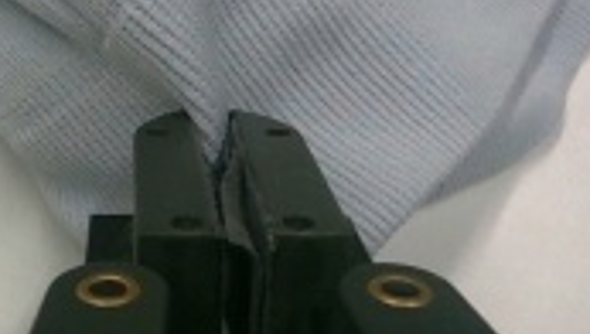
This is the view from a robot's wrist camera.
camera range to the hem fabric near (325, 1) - 117 millimeters
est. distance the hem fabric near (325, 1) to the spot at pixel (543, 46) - 55 millimeters
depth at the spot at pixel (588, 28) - 161 millimeters
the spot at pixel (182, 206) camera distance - 85 millimeters
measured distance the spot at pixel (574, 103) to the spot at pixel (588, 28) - 18 millimeters
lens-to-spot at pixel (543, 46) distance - 153 millimeters
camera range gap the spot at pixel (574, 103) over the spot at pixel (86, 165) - 40 millimeters
